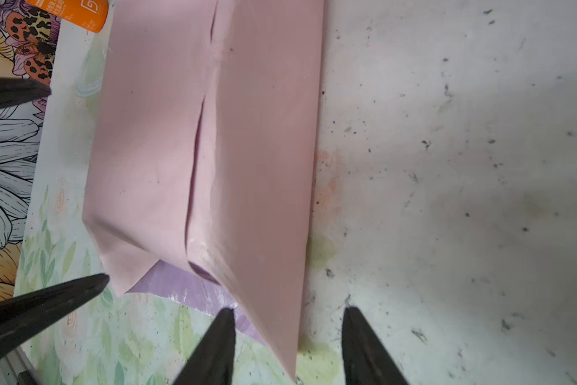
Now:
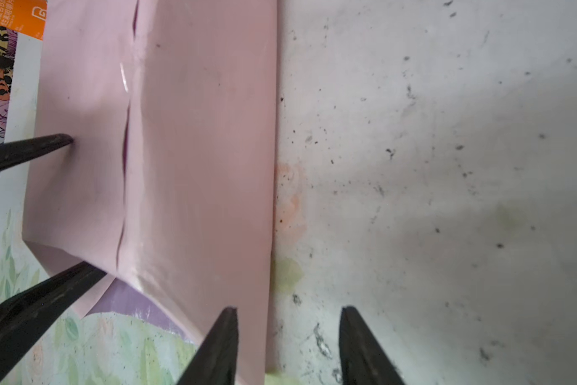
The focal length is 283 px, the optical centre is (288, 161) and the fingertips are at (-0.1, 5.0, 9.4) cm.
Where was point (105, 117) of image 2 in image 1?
[174, 108]
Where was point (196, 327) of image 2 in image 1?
[246, 297]
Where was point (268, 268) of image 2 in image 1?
[305, 245]
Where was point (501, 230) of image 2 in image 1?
[527, 215]
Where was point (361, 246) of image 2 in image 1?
[393, 227]
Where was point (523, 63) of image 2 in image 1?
[555, 68]
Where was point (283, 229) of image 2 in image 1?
[319, 210]
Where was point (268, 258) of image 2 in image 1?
[305, 236]
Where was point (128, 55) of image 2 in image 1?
[204, 56]
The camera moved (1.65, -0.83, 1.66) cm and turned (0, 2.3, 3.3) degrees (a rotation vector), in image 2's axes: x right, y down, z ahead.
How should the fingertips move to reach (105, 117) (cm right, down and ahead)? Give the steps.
In image 1: (174, 108)
Lens distortion: small
Without the rotation = (174, 108) rotated by (0, -2.3, -3.3) degrees = (158, 114)
Parallax in x = 158 - 105 = 53 px
Pixels from centre = 158 - 288 = -130 px
Depth = (focal length × move right - pixels from centre × move ahead) / parallax = (283 × 1.65 - (-130) × 1.66) / 53 = (466.95 - (-215.8)) / 53 = 682.75 / 53 = 12.9 cm
Right of the camera = (x - centre x) × depth / focal length = (105 - 288) × 12.9 / 283 = -8.3 cm
Down from the camera = (y - centre y) × depth / focal length = (117 - 161) × 12.9 / 283 = -2.0 cm
Offset = (right, down, depth) - fingertips = (-8.3, -2.0, 12.9) - (-0.1, 5.0, 9.4) = (-8.2, -7.0, 3.5) cm
Between the fingers? no
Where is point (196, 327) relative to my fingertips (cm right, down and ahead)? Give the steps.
In image 1: (246, 297)
Lens distortion: small
Without the rotation = (246, 297) rotated by (0, -2.3, -3.3) degrees = (242, 300)
Parallax in x = 242 - 196 = 46 px
Pixels from centre = 242 - 288 = -46 px
Depth = (focal length × move right - pixels from centre × move ahead) / parallax = (283 × 1.65 - (-46) × 1.66) / 46 = (466.95 - (-76.36)) / 46 = 543.31 / 46 = 11.8 cm
Right of the camera ≈ -3.8 cm
Down from the camera ≈ 6.5 cm
Offset = (right, down, depth) - fingertips = (-3.8, 6.5, 11.8) - (-0.1, 5.0, 9.4) = (-3.7, 1.5, 2.4) cm
Between the fingers? no
